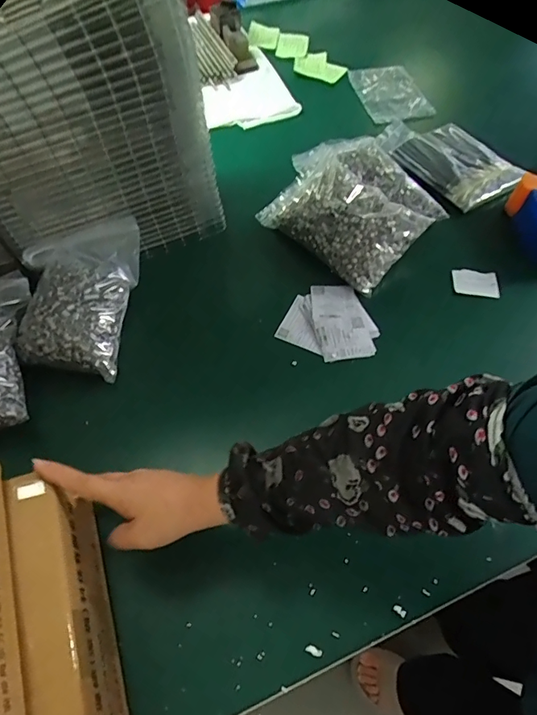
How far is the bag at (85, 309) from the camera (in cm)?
55.1
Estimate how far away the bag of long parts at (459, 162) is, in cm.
72.0
